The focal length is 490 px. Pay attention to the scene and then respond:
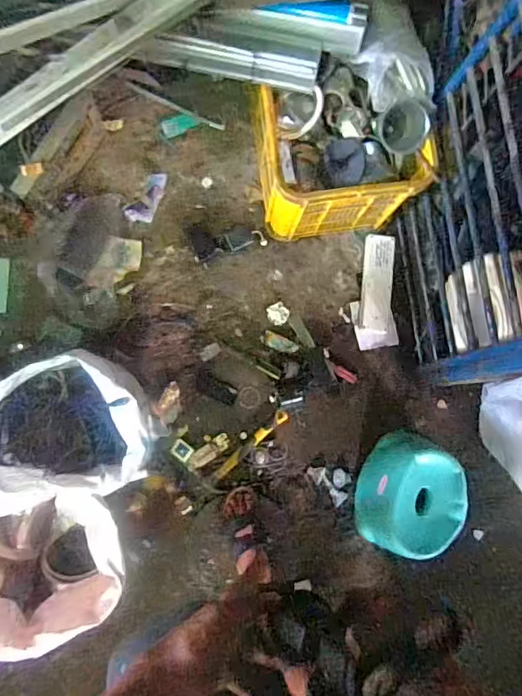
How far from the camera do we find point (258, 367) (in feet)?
4.199

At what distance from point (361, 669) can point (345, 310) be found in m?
0.912

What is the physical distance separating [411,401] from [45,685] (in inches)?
44.46

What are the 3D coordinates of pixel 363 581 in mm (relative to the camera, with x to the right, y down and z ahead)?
(271, 614, 1305)

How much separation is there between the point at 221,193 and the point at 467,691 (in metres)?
1.425

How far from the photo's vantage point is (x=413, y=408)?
4.366 ft

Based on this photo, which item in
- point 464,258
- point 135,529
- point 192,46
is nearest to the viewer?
point 192,46

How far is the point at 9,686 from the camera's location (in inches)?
44.78

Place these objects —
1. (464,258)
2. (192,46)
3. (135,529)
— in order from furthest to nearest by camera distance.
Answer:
(135,529) → (464,258) → (192,46)

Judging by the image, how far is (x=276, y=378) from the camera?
49.89 inches

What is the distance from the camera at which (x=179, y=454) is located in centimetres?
123.0

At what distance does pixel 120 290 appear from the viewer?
125.1 centimetres

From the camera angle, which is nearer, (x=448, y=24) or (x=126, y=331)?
(x=448, y=24)

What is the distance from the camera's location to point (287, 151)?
1.010m

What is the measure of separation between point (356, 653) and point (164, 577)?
1.711 feet

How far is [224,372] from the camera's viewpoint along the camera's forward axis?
127.7 cm

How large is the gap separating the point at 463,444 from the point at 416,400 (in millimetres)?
172

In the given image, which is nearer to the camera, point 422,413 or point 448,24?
point 448,24

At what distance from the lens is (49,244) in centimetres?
117.4

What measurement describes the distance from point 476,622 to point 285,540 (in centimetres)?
54.7

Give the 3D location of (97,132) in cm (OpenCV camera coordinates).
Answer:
(-39.5, -52.3, 117.5)

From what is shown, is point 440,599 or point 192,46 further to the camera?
point 440,599

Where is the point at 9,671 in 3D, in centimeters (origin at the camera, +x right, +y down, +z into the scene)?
(-57.4, 73.9, 113.3)
